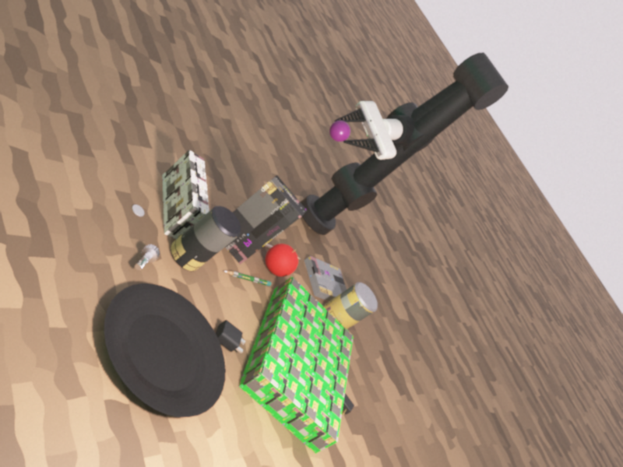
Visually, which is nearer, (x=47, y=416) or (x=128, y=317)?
(x=47, y=416)

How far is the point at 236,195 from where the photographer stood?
54.72 inches

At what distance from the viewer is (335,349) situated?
4.033 feet

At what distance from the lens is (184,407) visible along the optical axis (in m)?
0.901

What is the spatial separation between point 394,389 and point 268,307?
407 millimetres

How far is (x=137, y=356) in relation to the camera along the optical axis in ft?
2.965

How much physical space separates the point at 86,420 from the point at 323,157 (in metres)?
1.279

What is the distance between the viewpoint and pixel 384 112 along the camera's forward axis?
2.817m

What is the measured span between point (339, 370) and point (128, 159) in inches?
22.55

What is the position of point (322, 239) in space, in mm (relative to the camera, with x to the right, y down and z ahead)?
(27, 15, 1591)

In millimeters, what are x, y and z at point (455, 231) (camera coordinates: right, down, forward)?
(608, -8, 2586)

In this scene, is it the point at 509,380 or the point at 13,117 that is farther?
the point at 509,380

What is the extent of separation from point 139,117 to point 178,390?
0.612 meters

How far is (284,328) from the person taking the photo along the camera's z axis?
1.138 meters

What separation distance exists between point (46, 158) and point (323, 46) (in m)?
1.878

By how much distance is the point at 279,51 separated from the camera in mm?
2187

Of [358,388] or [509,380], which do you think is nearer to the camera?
[358,388]

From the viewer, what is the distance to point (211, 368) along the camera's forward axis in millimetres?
994

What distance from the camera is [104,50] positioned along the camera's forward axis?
52.02 inches

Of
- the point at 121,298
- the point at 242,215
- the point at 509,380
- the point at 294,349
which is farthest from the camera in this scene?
the point at 509,380

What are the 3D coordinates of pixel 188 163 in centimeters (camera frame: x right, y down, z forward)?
(-23.3, -13.2, 116.1)

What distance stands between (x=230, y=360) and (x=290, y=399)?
0.124m

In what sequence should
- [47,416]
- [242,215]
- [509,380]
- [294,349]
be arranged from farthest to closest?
[509,380] > [242,215] > [294,349] > [47,416]
